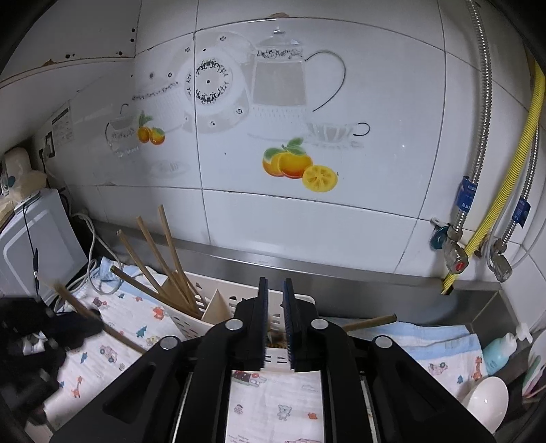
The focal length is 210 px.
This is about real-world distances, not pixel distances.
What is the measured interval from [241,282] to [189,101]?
1.006 ft

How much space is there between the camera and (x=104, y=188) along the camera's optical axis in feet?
1.20

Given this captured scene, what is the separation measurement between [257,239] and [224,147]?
154 mm

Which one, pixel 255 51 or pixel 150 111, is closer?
pixel 255 51

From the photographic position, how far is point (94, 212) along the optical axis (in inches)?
16.84

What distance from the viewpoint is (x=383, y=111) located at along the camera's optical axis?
192 mm

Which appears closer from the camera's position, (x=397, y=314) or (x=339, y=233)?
(x=339, y=233)

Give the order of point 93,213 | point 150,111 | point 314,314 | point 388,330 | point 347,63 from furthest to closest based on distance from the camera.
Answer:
1. point 93,213
2. point 388,330
3. point 150,111
4. point 347,63
5. point 314,314

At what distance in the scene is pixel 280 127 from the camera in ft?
0.77

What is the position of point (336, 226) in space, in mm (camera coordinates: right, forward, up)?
(92, 293, 8)

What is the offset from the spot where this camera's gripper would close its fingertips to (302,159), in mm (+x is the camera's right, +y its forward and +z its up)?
(36, 124, 128)

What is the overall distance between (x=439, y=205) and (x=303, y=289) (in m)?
0.26

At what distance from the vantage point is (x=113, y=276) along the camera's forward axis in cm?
40.1

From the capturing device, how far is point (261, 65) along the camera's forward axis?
0.19 metres

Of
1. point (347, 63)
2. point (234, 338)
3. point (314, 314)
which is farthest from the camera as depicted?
point (347, 63)

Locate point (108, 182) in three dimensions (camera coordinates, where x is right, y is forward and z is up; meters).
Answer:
(-0.363, 0.353, 0.110)

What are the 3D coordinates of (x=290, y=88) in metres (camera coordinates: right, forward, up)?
(0.021, 0.205, 0.169)

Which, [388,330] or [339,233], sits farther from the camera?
[388,330]

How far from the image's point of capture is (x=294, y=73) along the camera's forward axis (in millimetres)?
193

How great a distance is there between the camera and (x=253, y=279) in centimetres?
35.4

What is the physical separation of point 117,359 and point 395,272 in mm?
525

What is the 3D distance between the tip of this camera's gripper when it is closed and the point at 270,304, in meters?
0.14

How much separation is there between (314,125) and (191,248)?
0.29 m

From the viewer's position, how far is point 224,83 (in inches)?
8.43

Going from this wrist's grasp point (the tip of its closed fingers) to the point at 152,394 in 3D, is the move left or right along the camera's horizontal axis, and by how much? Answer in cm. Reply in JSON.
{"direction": "left", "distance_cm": 3.7}

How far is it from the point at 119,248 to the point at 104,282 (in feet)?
0.32

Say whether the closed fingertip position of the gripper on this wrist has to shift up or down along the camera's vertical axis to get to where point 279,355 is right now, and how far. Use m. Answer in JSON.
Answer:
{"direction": "down", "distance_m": 0.122}
